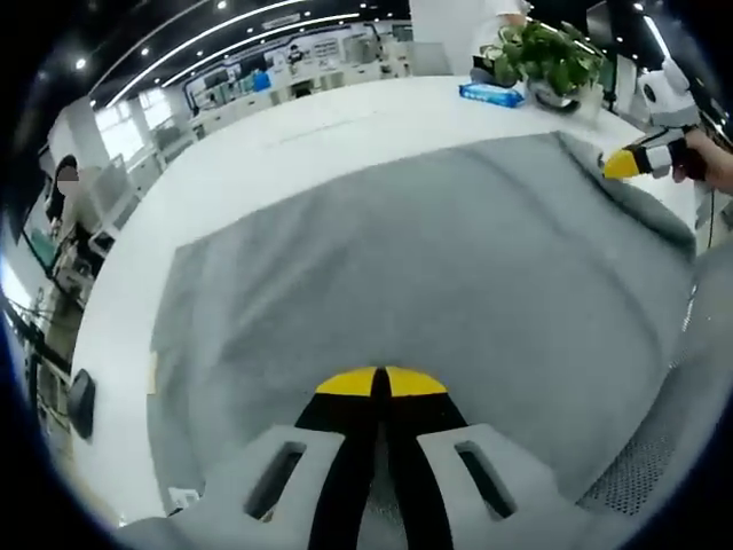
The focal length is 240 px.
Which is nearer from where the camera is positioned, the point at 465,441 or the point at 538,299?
the point at 465,441

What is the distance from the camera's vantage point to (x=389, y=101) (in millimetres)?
512

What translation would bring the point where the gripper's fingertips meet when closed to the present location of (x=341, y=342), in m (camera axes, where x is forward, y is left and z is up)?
(0.014, 0.017, 0.006)

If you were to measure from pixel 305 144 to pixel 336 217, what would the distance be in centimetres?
23.5

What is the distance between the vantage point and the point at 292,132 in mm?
439

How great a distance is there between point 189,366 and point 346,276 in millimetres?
145

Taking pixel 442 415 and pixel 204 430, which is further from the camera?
pixel 204 430

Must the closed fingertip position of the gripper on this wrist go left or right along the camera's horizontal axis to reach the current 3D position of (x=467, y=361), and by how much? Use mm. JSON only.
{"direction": "right", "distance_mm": 53}

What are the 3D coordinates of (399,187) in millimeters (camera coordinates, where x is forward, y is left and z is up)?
(233, -23, 80)

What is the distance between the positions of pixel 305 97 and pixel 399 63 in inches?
90.28

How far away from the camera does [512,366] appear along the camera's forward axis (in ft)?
0.369

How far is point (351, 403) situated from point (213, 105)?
608.3 cm

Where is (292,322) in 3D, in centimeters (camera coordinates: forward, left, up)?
(15.1, 5.5, -3.6)

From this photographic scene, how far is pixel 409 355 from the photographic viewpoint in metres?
0.128

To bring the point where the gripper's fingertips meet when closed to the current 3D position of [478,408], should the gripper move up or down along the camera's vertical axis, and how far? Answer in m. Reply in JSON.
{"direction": "down", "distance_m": 0.022}

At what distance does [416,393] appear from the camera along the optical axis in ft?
0.270

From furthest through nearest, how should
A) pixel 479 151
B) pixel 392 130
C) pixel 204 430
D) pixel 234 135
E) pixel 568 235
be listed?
pixel 234 135, pixel 392 130, pixel 479 151, pixel 568 235, pixel 204 430

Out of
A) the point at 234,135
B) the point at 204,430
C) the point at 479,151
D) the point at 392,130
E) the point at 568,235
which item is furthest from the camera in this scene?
the point at 234,135

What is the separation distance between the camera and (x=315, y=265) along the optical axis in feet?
0.592

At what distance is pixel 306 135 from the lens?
15.67 inches

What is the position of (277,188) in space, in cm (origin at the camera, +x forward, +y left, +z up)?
(27.3, 12.1, 9.8)

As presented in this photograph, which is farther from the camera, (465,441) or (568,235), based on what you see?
(568,235)

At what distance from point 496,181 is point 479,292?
14.6cm

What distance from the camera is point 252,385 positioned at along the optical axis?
124 mm

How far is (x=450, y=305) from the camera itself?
144mm

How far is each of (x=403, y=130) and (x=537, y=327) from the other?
0.346m

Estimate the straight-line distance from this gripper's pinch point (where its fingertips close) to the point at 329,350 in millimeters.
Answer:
27
